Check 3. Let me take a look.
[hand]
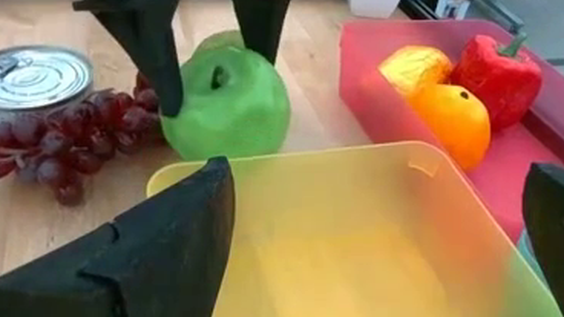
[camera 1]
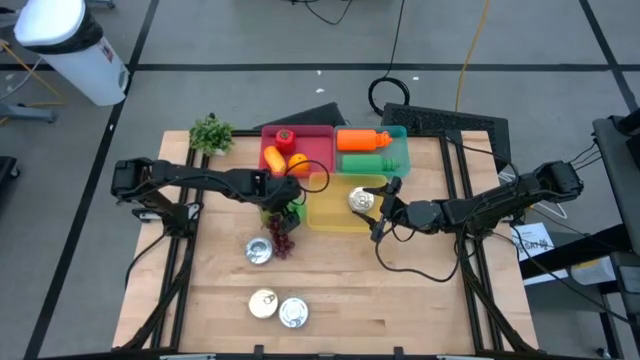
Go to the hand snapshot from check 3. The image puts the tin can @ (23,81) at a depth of 35.6 cm.
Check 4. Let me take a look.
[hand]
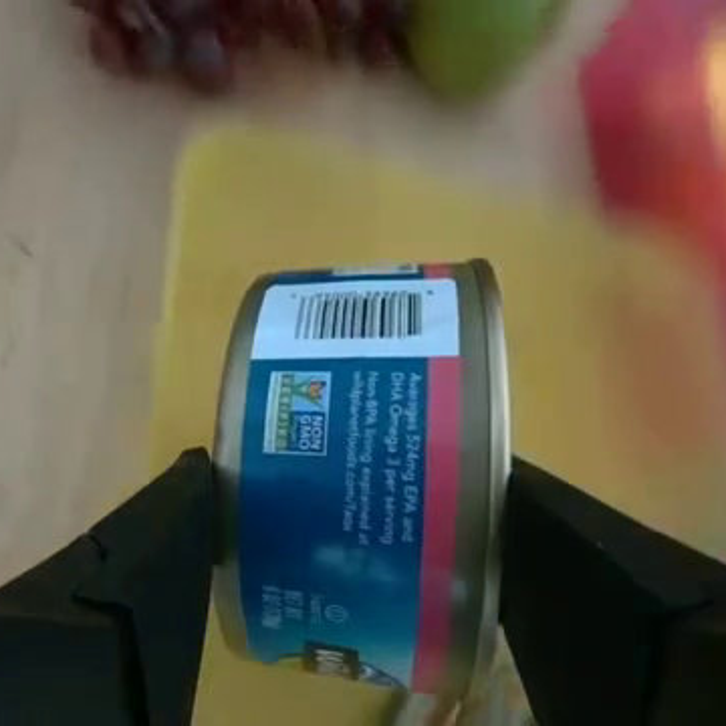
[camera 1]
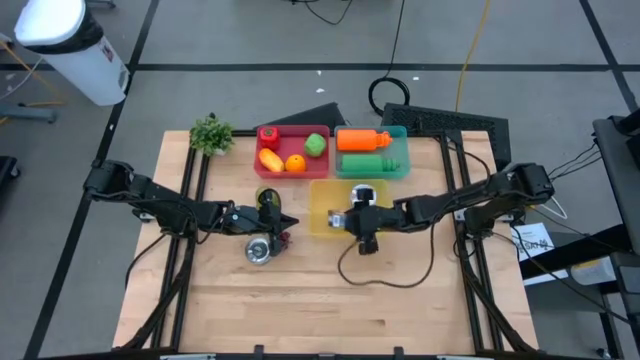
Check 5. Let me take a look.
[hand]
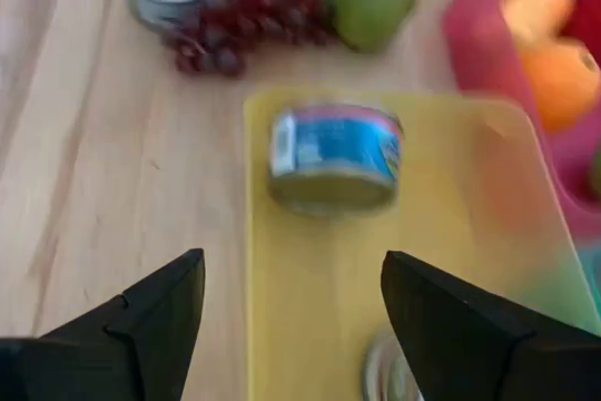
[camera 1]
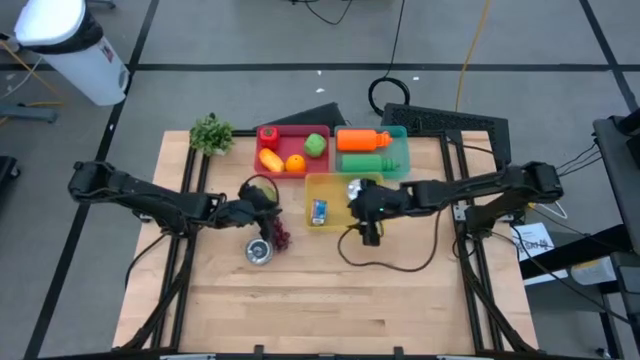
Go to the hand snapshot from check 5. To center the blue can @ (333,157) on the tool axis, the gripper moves 2.9 cm to the right and 1.0 cm up.
